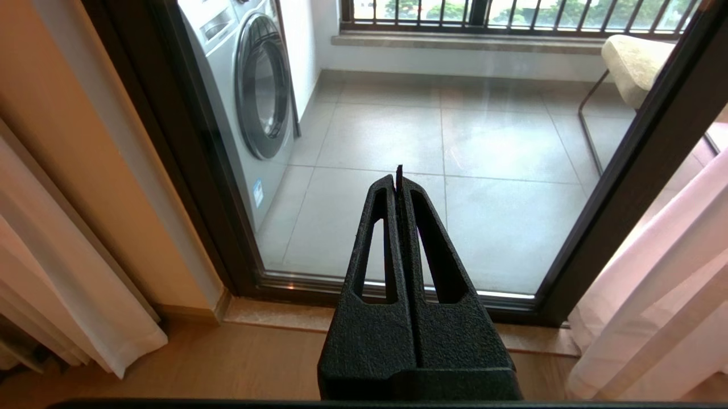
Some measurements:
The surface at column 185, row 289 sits 107.6 centimeters from the camera.
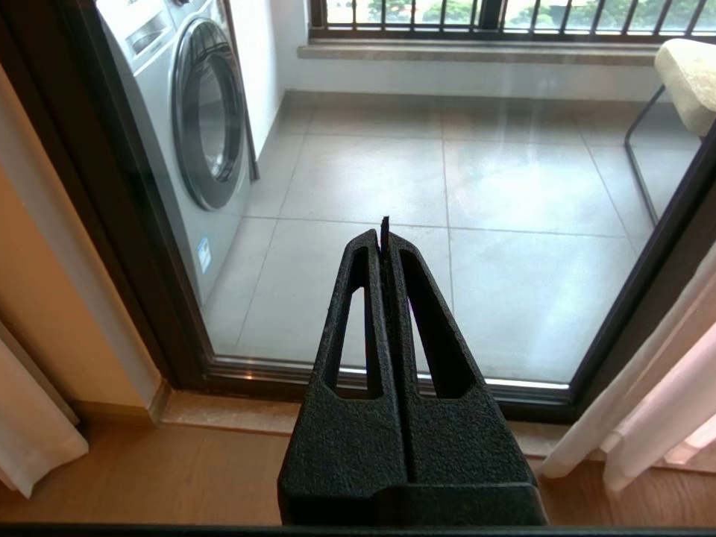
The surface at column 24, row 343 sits 96.8 centimeters from the camera.
